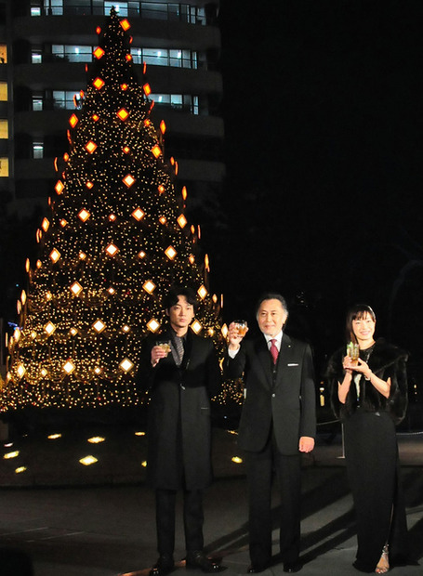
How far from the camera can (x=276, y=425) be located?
287 inches

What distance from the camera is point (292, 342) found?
7.52m

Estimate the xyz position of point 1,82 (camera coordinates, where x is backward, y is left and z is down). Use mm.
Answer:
(-67250, 13562, -13292)

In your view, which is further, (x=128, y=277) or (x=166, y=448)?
(x=128, y=277)

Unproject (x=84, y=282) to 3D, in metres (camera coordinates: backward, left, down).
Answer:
(-15.38, 1.88, -0.08)

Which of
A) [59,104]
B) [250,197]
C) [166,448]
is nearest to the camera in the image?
[166,448]

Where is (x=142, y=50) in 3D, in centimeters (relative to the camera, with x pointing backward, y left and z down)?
(-6819, 450, -1555)

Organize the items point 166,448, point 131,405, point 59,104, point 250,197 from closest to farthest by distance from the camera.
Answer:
1. point 166,448
2. point 131,405
3. point 250,197
4. point 59,104

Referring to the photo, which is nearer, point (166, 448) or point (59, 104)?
point (166, 448)

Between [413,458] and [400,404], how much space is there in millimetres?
10053

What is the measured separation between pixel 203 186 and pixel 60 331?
5050 cm

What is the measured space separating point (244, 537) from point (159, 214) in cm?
729

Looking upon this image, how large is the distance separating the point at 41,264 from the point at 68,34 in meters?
52.4

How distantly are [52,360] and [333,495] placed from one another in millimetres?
5092

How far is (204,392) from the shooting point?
766 cm

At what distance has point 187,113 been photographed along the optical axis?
6650cm

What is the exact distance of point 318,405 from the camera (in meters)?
33.9

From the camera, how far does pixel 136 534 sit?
9641 mm

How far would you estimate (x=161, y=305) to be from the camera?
1554 centimetres

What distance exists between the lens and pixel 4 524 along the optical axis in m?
10.3

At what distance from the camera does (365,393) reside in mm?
7184

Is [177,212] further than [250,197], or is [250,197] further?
[250,197]

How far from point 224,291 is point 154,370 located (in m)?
29.4
